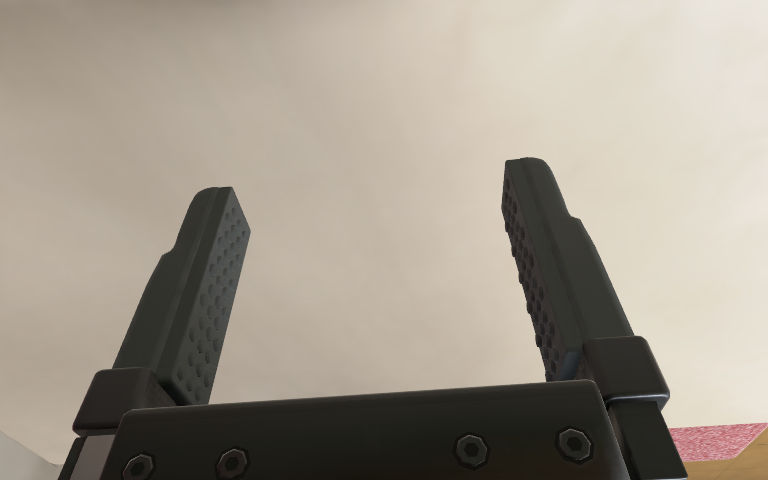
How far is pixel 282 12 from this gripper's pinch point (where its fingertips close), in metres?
0.121

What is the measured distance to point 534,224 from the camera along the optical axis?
105 millimetres

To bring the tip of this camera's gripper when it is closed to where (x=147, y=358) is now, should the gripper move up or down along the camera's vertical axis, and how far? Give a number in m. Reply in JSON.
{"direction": "down", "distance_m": 0.033}

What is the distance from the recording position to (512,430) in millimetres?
64

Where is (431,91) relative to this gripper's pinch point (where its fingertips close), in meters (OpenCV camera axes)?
(0.026, -0.059, 0.104)

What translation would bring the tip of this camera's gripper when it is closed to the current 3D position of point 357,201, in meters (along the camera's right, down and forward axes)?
(-0.012, -0.011, 0.153)

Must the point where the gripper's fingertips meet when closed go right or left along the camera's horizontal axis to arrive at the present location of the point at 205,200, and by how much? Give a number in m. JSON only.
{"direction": "left", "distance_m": 0.041}

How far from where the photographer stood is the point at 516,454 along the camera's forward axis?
62 mm

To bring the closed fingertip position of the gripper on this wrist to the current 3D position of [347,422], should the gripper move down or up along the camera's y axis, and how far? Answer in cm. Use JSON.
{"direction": "down", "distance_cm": 3.6}

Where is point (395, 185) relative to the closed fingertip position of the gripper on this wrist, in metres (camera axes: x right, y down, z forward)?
(0.010, -0.019, 0.145)

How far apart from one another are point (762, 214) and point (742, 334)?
0.141 meters

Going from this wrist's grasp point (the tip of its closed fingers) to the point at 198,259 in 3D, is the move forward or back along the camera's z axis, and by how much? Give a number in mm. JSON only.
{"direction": "back", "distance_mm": 22}

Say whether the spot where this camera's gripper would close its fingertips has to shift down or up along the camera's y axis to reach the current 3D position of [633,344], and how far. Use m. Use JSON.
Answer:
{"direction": "down", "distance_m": 0.029}

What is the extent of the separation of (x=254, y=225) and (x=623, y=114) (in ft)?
0.691

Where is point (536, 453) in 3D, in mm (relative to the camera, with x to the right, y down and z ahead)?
(19, 27, 62)

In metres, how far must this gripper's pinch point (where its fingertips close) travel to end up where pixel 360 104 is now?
0.121

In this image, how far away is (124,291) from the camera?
13.29 inches

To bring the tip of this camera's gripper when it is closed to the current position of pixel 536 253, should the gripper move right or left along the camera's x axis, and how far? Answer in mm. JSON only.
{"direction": "right", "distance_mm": 34}

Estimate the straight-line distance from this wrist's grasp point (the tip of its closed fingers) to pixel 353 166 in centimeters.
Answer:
13.8
